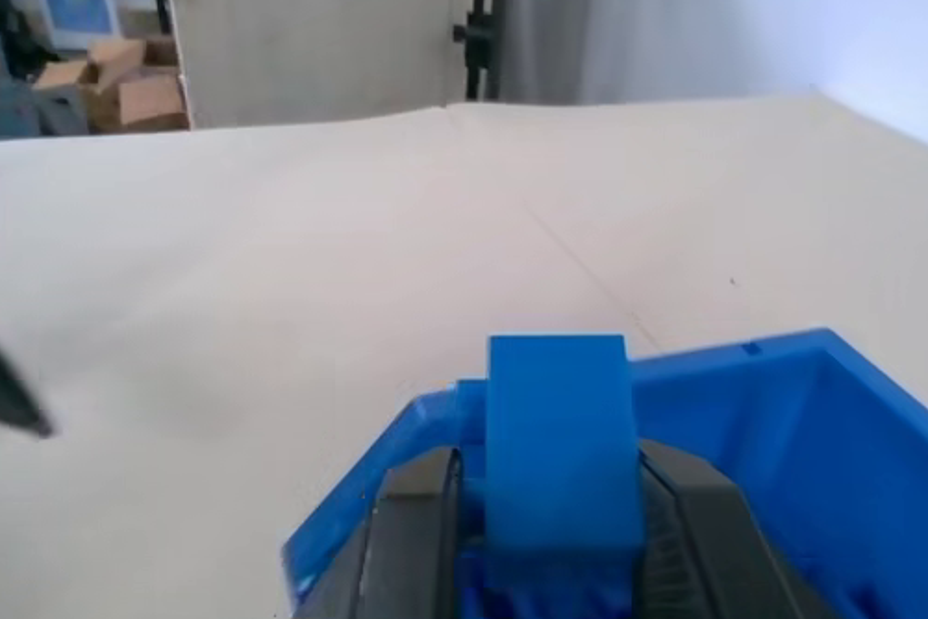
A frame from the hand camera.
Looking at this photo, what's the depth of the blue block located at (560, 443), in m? 0.090 m
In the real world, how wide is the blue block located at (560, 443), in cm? 1.8 cm
